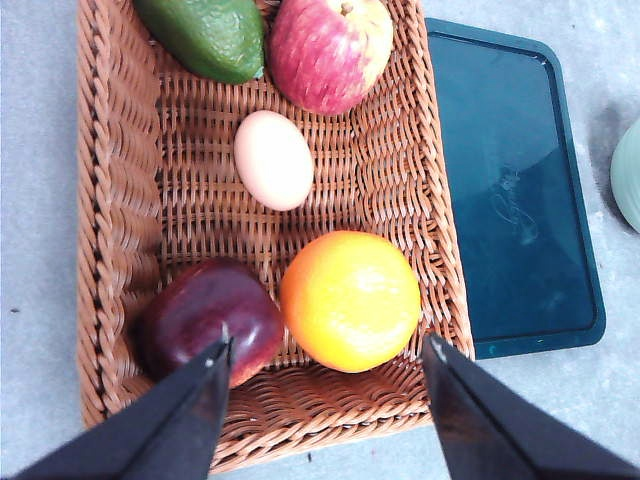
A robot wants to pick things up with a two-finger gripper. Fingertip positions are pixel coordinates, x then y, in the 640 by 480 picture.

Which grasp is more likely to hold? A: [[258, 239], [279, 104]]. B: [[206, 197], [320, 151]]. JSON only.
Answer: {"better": "B", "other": "blocked"}

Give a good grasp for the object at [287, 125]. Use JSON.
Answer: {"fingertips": [[237, 104], [300, 233]]}

